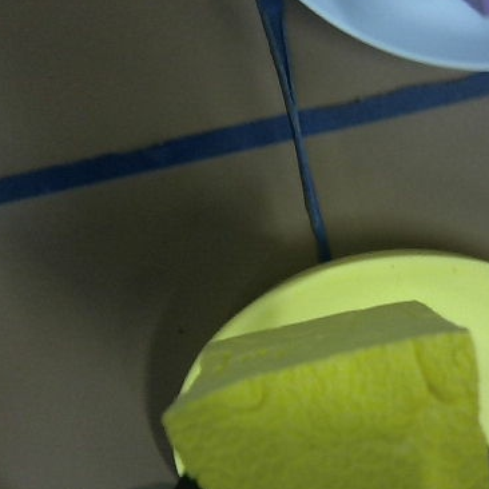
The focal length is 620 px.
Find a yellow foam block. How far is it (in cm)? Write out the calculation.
Position in the image: (323, 428)
Opposite edges: (173, 444), (477, 419)
Size in pixels = sqrt((477 - 173)^2 + (444 - 419)^2) = 305 px
Physical size: about 6.1 cm
Distance = focal length * physical size / size in pixels = 620 * 6.1 / 305 = 12.4 cm
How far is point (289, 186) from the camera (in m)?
0.24
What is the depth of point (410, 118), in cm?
22.6
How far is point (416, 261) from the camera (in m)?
0.24
